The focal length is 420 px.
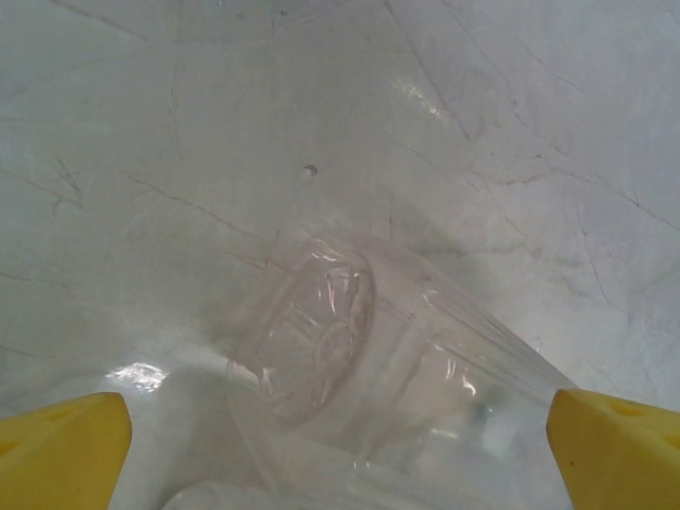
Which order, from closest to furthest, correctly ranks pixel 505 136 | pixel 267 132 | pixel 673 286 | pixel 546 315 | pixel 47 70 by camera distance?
pixel 47 70
pixel 267 132
pixel 505 136
pixel 546 315
pixel 673 286

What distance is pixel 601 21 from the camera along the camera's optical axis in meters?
0.17

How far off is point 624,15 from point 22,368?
248 mm

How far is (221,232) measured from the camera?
0.391ft

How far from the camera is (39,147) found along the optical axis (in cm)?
9.7

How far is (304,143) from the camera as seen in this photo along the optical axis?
125 millimetres

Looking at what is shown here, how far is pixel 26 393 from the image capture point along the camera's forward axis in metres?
0.10

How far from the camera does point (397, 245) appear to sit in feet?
0.48

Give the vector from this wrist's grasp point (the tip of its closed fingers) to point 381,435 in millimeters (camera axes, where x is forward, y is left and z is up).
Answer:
(68, -18, -34)

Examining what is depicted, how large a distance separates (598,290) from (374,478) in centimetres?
13.9

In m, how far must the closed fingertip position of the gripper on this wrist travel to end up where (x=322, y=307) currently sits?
0.05

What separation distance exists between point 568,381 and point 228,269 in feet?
0.59

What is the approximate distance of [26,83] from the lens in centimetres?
9.4

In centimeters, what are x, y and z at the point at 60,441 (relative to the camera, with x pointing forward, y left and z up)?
(7.2, 4.8, -3.2)

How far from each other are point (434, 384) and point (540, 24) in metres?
0.14

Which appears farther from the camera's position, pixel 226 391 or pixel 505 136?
pixel 505 136

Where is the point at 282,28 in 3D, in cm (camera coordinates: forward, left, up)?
(11.6, 1.4, 6.4)

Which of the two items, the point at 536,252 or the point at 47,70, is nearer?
the point at 47,70

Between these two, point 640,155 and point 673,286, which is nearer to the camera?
point 640,155

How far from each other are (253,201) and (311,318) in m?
0.04

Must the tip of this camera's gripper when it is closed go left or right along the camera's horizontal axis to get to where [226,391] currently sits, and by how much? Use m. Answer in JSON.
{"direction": "left", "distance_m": 0.034}

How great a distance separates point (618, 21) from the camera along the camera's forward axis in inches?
6.80

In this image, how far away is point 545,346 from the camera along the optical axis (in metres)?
0.19

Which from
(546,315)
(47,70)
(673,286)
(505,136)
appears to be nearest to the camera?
(47,70)

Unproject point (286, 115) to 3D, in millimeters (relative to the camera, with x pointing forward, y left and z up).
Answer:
(121, 14, 41)

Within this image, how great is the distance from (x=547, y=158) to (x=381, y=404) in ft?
0.39

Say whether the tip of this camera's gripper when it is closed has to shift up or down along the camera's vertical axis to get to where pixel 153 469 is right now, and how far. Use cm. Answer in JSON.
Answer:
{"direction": "down", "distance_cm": 2.8}
